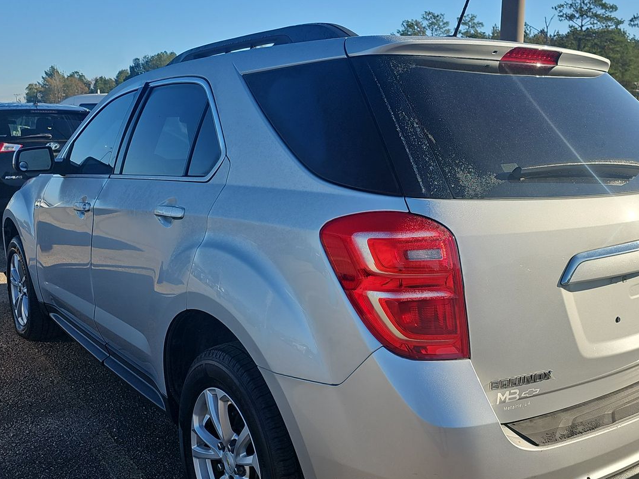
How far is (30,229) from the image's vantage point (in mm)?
4348

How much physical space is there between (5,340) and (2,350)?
23 centimetres

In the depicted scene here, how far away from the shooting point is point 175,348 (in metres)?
2.67

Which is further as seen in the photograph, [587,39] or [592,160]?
[587,39]

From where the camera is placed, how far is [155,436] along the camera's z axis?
3315mm

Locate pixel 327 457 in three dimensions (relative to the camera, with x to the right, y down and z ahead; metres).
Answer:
(0.02, 0.59, 1.85)

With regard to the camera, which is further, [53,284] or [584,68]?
[53,284]

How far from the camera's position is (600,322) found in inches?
75.2

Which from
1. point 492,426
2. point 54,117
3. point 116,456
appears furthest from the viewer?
point 54,117

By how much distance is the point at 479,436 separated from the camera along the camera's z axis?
1670 mm

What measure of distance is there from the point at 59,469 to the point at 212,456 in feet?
3.43

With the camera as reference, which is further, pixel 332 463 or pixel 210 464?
pixel 210 464

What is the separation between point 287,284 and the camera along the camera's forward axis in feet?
6.37

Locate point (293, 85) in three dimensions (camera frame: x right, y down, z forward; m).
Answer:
(-0.08, -0.52, 2.25)

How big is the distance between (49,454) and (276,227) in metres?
1.89

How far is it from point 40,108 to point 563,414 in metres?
8.11

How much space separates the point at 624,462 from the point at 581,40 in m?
65.1

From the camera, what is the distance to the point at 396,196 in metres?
1.77

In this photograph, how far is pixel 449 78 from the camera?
6.77 feet

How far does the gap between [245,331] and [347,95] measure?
78 centimetres

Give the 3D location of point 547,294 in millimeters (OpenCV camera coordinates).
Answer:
(625, 152, 1810)

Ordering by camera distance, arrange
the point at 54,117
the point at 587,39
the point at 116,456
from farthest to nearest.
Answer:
the point at 587,39, the point at 54,117, the point at 116,456

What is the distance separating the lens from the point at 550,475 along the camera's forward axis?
1735 millimetres
